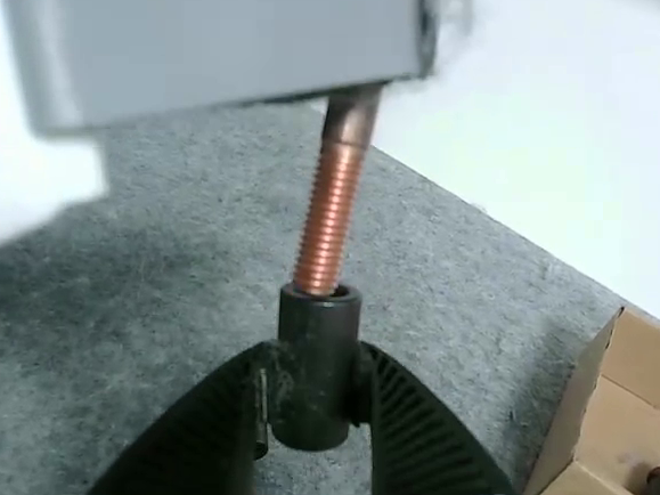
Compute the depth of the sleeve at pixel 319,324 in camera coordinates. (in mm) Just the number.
109
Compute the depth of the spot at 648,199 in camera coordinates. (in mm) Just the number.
399
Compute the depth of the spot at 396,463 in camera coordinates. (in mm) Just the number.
86
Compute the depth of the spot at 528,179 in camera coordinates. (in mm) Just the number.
452
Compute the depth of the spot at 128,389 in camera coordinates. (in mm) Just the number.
232
